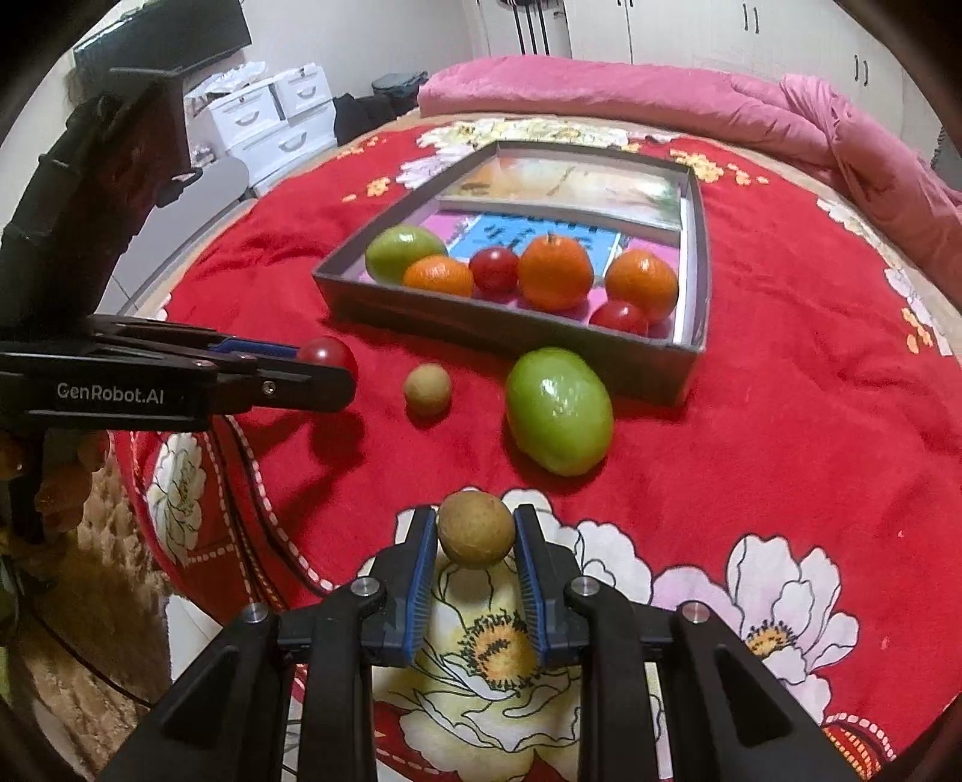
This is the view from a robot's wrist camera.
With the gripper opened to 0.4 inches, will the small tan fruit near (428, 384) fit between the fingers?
no
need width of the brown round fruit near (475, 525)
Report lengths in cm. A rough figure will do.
2 centimeters
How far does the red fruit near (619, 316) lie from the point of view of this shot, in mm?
154 millimeters
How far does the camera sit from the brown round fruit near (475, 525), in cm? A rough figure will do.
11 centimeters
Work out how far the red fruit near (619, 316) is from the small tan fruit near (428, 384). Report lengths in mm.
93 millimeters
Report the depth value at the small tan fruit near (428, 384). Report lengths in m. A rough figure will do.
0.17 meters
